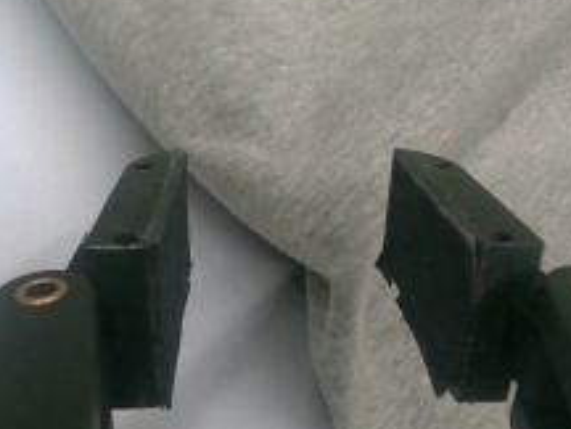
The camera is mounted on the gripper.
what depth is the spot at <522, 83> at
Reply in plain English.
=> The camera is separated from the spot at <522, 83> by 189 mm.
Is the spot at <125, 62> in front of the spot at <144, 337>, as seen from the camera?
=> no
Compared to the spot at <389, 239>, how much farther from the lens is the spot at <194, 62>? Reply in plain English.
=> Along the optical axis, the spot at <194, 62> is offset behind the spot at <389, 239> by 22 mm.
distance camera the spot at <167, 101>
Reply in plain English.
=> Seen from the camera, the spot at <167, 101> lies at a depth of 131 mm.
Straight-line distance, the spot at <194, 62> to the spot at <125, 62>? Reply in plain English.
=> The direct distance between the spot at <194, 62> and the spot at <125, 62> works out to 17 mm.
